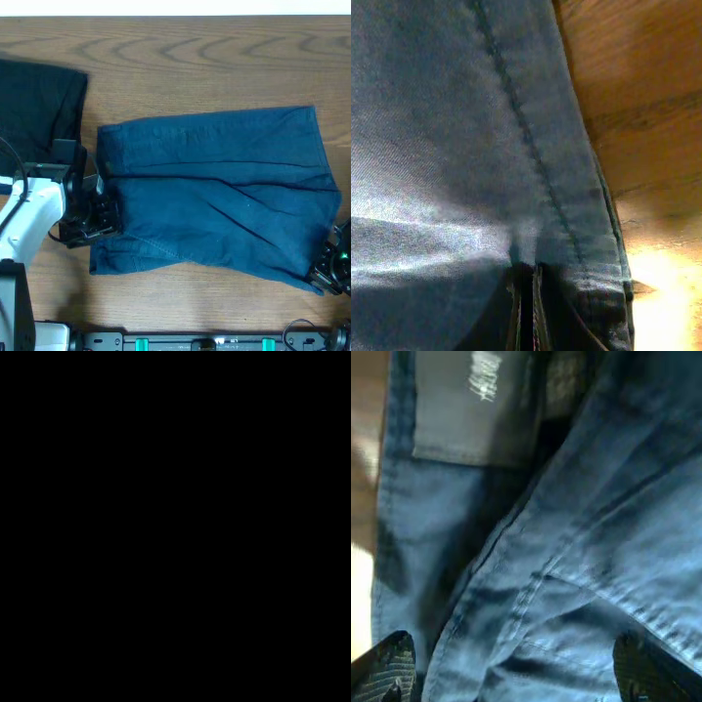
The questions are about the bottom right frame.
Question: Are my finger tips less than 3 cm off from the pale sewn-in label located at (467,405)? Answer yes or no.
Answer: no

